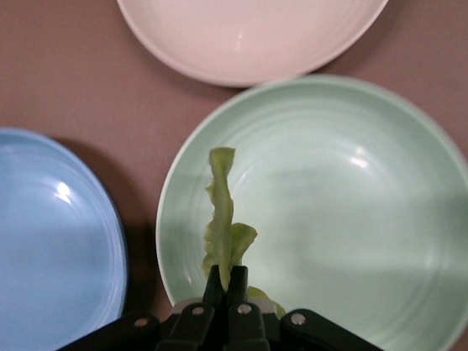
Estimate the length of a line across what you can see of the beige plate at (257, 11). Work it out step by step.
True size ≈ 16.6 cm
Opposite edges: (128, 23), (371, 23)
Size in pixels = 371 - 128 = 243 px
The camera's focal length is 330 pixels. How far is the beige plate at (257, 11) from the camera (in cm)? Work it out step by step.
Distance = focal length * true size / size in pixels = 330 * 16.6 / 243 = 22.5 cm
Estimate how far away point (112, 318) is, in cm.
24.1
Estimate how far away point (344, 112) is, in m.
0.222
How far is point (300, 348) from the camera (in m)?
0.102
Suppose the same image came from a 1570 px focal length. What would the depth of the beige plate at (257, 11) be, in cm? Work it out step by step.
Distance = focal length * true size / size in pixels = 1570 * 16.6 / 243 = 107.3 cm
